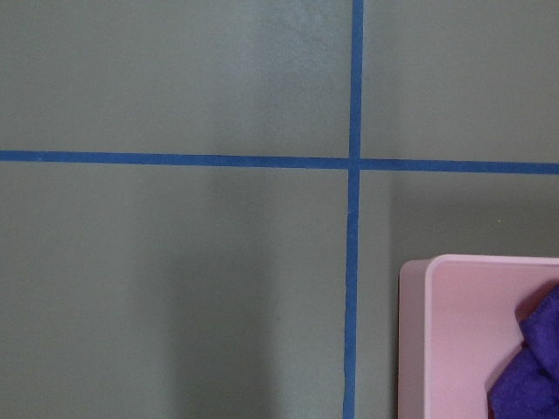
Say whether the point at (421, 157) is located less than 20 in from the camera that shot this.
Yep

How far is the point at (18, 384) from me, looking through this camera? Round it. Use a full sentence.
The distance between the lens and the point at (18, 384) is 14 in.

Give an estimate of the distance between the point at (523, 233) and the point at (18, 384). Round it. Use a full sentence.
The vector from the point at (523, 233) to the point at (18, 384) has a length of 18 in.

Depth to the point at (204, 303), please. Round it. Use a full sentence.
From where the picture was taken, the point at (204, 303) is about 14 in away.

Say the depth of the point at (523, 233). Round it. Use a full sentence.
Along the camera's viewing axis, the point at (523, 233) is 14 in out.

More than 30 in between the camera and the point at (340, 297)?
Nope

